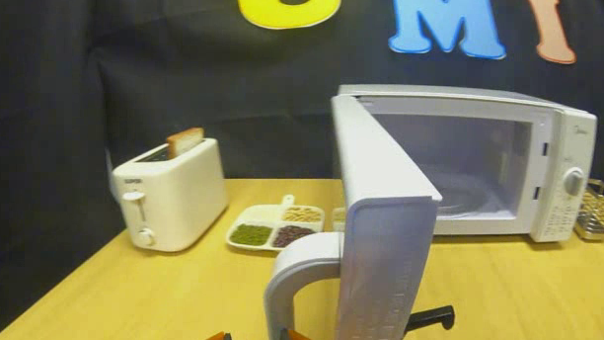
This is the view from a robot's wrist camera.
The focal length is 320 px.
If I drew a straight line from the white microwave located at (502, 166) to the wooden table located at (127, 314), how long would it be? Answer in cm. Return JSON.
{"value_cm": 62.1}
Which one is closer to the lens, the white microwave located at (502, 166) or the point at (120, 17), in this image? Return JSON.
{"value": "white microwave located at (502, 166)"}
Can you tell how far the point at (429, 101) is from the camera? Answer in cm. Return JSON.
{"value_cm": 37.5}
